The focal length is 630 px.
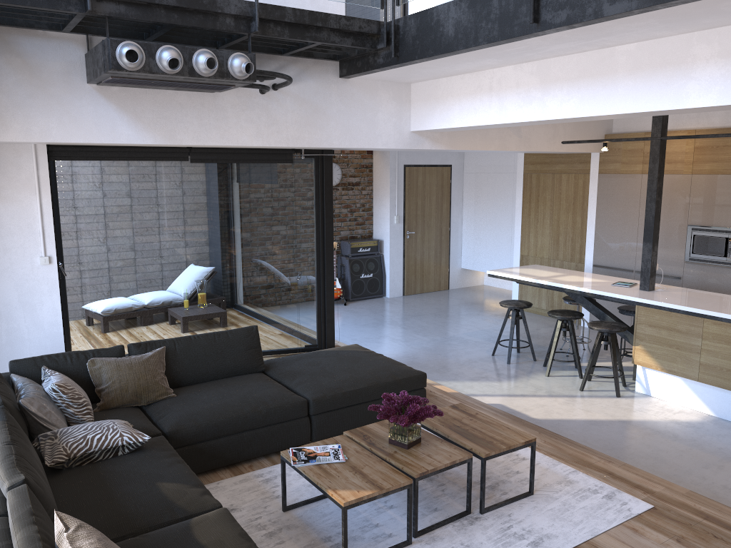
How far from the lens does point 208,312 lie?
246 inches

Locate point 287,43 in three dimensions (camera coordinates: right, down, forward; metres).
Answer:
(-0.61, -1.88, 4.96)

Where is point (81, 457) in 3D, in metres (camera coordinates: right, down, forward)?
(-1.44, 0.88, 3.21)

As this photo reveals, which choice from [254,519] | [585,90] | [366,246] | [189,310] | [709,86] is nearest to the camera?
[254,519]

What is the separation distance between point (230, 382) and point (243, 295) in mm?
1940

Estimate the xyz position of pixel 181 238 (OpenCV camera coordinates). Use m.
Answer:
(-1.76, -0.43, 6.04)

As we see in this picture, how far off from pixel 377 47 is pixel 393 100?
1.00 meters

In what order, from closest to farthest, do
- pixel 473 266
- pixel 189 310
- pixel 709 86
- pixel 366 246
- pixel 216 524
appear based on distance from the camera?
pixel 216 524
pixel 709 86
pixel 189 310
pixel 366 246
pixel 473 266

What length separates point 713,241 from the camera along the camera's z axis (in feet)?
22.5

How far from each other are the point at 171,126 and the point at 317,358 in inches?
84.0

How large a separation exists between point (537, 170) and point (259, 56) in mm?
4812

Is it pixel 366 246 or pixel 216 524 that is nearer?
pixel 216 524

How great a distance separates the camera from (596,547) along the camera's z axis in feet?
10.3

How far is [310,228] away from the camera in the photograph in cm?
639

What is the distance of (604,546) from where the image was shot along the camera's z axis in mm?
3162

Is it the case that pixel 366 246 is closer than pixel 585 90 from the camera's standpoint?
No

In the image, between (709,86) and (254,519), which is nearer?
(254,519)

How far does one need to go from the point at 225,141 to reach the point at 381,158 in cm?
516

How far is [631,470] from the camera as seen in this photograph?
416 cm

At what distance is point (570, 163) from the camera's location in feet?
27.2

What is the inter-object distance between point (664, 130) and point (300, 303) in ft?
12.5

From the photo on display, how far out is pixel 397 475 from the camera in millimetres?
3151

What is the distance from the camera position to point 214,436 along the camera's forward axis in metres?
3.89
